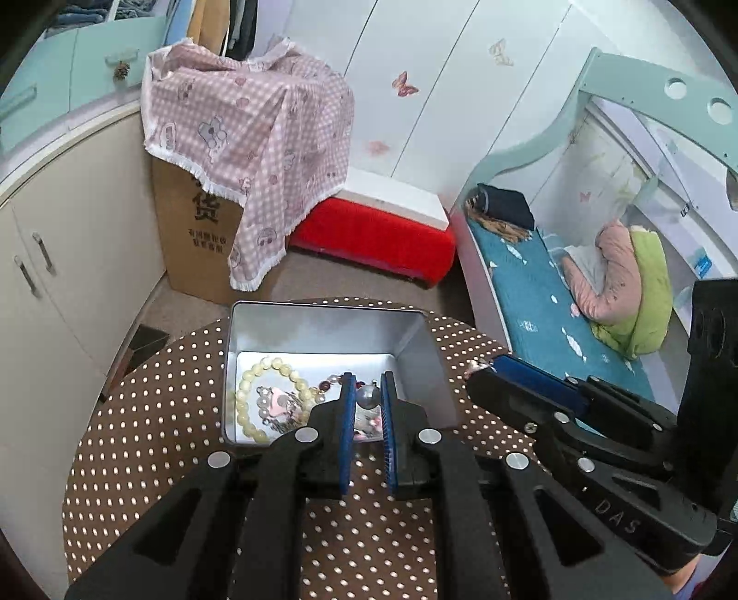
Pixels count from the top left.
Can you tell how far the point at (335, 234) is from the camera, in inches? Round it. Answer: 49 in
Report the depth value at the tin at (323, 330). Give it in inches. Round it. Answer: 8 in
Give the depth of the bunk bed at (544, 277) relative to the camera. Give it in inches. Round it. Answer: 46 in
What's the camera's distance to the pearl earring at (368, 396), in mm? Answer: 121 mm
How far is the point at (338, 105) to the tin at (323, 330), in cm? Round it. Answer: 99 cm
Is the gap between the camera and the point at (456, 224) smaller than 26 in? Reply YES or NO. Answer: NO
